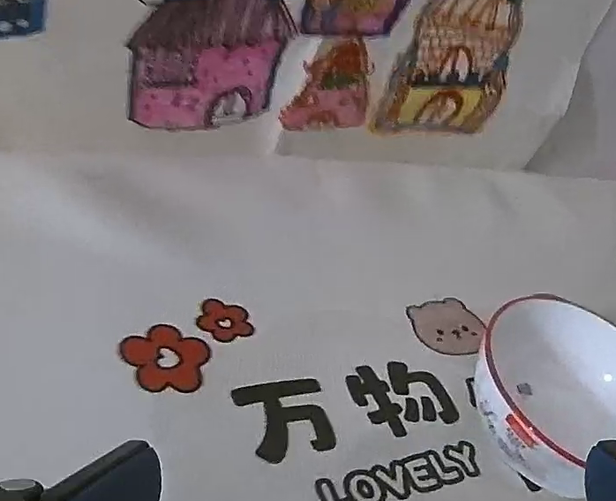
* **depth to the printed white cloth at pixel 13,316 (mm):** 223
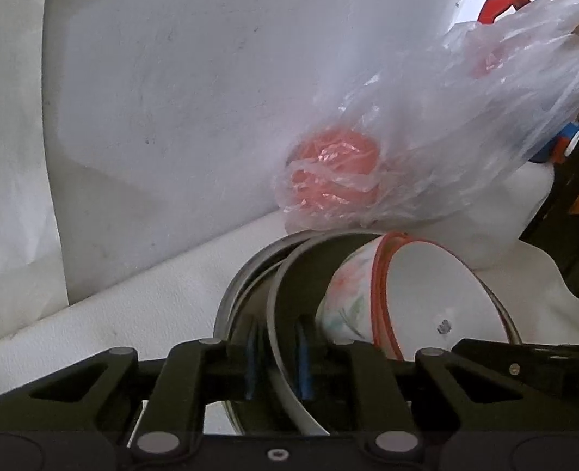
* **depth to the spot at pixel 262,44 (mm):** 191
